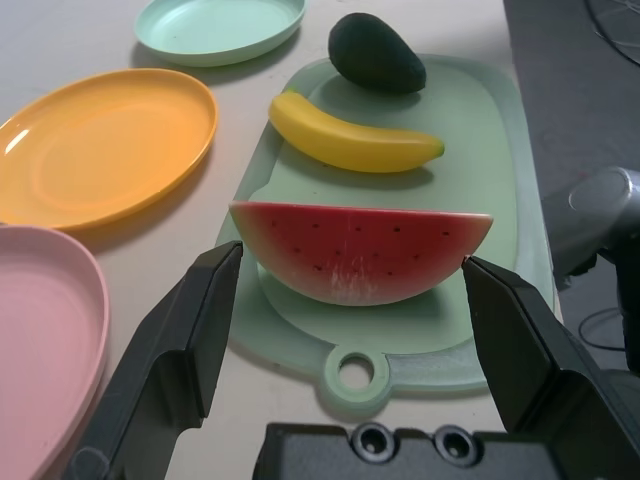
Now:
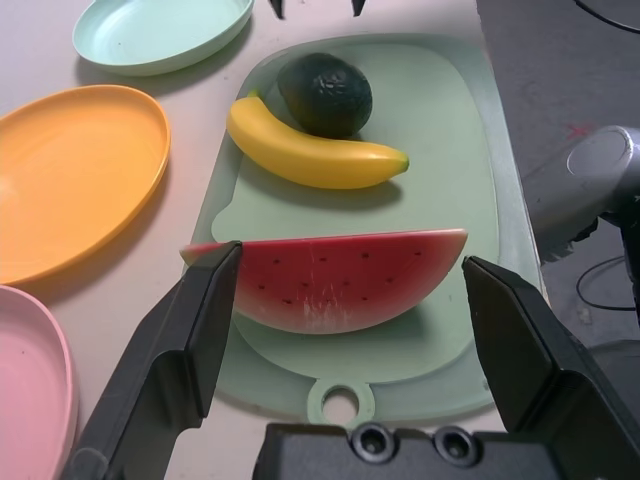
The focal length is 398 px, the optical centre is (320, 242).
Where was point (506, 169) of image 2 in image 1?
[528, 182]
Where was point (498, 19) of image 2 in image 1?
[524, 65]
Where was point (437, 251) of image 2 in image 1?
[464, 233]
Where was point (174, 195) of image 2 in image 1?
[214, 173]
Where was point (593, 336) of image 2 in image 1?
hidden
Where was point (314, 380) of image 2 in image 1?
[333, 346]
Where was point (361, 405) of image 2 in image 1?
[376, 373]
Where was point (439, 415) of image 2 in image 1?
[450, 389]
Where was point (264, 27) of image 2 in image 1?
[310, 38]
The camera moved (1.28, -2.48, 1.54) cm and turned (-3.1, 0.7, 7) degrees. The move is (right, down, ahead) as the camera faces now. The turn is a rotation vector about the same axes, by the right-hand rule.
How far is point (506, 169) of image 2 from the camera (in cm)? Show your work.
Match in image 1: (528, 182)
Lens distortion: small
With the camera's turn undone = (528, 182) rotated by (3.1, -0.7, -7) degrees = (514, 135)
Parallax in y = 135 − 169 = -34 px
Pixels from centre = 135 − 242 = -107 px
Depth = (focal length × move down − pixels from centre × move ahead) ÷ parallax = (398 × (-2.48) − (-107) × 1.54) ÷ (-34) = (-987.04 − (-164.78)) ÷ (-34) = -822.26 ÷ (-34) = 24.2 cm
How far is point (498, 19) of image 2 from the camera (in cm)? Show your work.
Match in image 1: (524, 65)
Lens distortion: small
With the camera's turn undone = (524, 65) rotated by (3.1, -0.7, -7) degrees = (499, 16)
Parallax in y = 16 − 19 = -3 px, too small to triangulate
Estimated depth ≈ 161.4 cm
